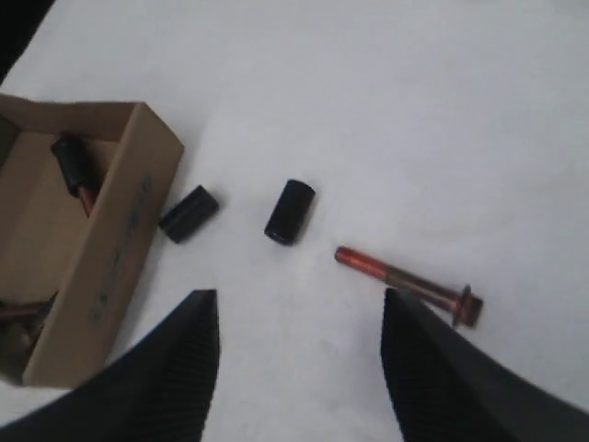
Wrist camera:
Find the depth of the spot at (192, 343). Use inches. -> 3.7 in
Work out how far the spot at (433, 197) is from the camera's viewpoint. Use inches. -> 9.0 in
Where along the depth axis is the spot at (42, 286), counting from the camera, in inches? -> 10.0 in
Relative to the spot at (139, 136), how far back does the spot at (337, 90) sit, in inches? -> 1.4 in
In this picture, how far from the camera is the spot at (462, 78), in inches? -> 9.8 in
